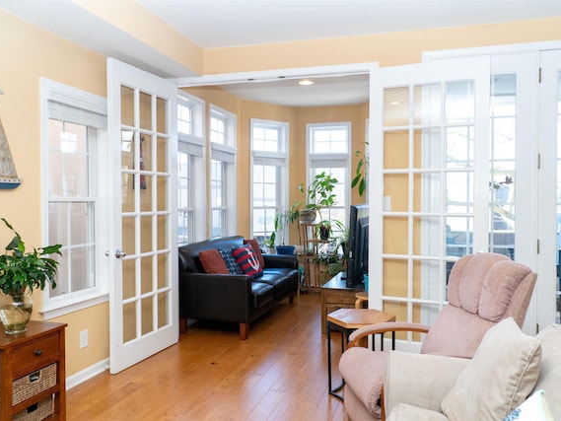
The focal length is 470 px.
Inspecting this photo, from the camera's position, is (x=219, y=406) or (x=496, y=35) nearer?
(x=219, y=406)

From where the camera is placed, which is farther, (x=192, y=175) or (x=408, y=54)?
(x=192, y=175)

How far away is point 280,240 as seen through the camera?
7.17 meters

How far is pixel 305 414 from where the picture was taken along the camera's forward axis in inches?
112

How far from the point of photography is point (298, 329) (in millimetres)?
4802

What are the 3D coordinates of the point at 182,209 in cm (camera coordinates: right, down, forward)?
(-113, -1, 539)

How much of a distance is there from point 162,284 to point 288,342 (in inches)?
50.4

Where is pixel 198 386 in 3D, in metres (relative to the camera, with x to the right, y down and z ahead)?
(-0.57, 1.23, 3.27)

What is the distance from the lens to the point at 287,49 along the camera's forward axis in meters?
4.00

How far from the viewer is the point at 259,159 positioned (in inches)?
275

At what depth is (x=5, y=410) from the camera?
7.55ft

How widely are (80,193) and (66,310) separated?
2.80 feet

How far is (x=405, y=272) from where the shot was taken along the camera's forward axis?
145 inches

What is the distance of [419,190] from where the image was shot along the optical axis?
3.64m

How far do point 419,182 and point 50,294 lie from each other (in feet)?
9.20

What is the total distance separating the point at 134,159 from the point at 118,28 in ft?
3.45

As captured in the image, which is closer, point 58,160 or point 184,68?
point 58,160

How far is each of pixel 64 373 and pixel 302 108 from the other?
5.49 metres

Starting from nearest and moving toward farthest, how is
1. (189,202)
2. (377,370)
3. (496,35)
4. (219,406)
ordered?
(377,370) < (219,406) < (496,35) < (189,202)

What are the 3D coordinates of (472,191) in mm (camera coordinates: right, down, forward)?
(1426, -139, 3483)

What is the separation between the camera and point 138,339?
12.3 feet

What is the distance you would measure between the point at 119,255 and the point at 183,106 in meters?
2.44

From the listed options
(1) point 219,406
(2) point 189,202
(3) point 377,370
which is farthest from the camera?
(2) point 189,202
